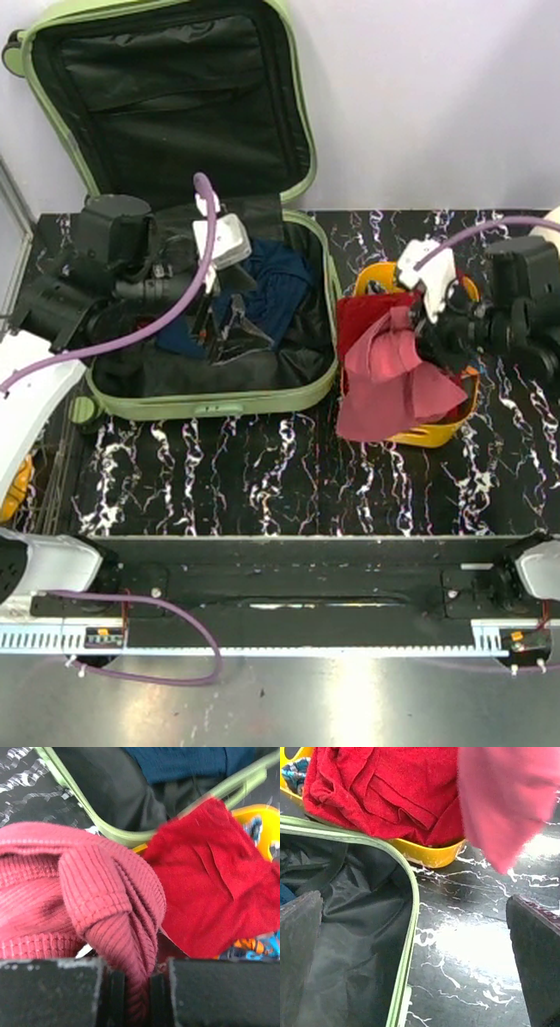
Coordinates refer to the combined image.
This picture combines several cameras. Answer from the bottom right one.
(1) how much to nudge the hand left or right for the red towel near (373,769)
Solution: 5.5 cm left
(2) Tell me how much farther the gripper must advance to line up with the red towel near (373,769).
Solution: 27.4 cm
